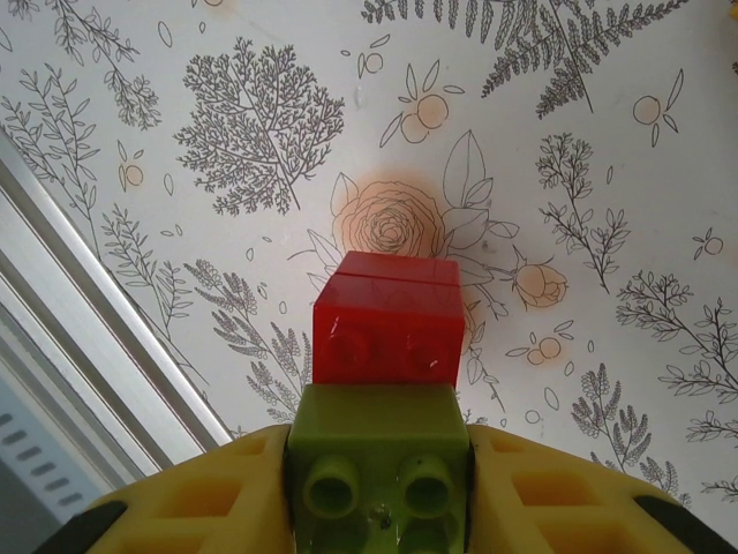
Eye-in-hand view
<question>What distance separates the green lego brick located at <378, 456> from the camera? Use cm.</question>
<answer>7.8 cm.</answer>
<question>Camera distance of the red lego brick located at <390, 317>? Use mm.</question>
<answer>91 mm.</answer>
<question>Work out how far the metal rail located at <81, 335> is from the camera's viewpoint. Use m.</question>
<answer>0.202 m.</answer>
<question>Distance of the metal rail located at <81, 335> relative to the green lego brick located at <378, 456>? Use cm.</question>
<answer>18.3 cm.</answer>
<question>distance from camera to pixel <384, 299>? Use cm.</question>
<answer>9.8 cm.</answer>
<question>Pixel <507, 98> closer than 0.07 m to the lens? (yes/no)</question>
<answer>No.</answer>
